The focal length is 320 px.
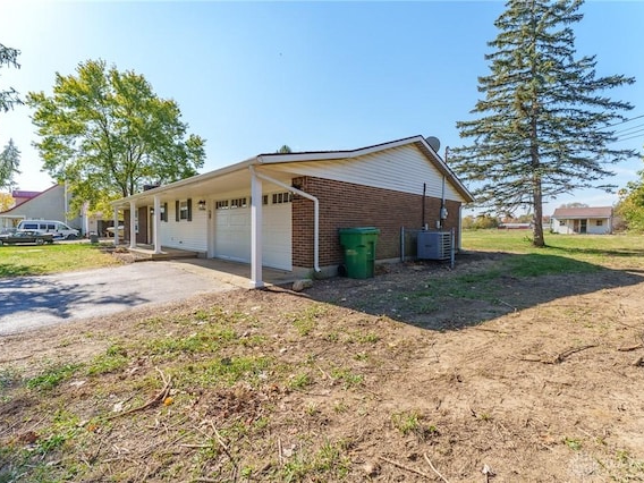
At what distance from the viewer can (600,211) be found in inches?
1799

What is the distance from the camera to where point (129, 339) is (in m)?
4.00

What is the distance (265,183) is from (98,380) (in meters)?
6.99

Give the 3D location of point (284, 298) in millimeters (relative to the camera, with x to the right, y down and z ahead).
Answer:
(-720, 1103, 6088)

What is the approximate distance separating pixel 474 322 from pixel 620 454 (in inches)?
109

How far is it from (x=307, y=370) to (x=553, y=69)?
21.9 metres

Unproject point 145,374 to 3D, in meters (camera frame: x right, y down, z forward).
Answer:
(-1.68, 1.28, 3.07)

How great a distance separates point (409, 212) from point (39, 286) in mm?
10581

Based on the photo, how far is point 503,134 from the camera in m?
18.0

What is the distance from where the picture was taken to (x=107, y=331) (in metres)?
4.34

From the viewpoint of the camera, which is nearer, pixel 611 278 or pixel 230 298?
pixel 230 298

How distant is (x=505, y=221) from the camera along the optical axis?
70.1 metres

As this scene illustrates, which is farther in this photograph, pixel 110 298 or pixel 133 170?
pixel 133 170

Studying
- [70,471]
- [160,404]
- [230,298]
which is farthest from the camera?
[230,298]

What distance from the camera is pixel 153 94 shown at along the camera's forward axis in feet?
76.4

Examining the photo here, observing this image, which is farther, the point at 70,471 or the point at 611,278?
the point at 611,278

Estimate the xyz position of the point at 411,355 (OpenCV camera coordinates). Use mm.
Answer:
(1006, 1282, 3519)

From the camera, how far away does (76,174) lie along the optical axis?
21.4m

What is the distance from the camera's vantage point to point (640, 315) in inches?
192

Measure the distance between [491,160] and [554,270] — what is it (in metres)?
11.5

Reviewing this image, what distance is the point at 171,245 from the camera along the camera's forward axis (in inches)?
640

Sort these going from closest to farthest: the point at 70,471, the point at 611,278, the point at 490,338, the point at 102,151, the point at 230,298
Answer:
the point at 70,471
the point at 490,338
the point at 230,298
the point at 611,278
the point at 102,151

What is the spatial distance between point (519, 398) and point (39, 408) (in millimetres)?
3868
